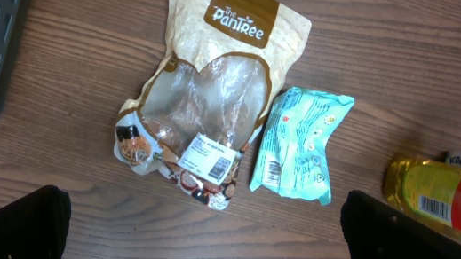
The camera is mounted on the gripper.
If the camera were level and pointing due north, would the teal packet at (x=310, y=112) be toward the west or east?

east

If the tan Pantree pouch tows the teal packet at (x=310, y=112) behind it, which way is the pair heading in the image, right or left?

left

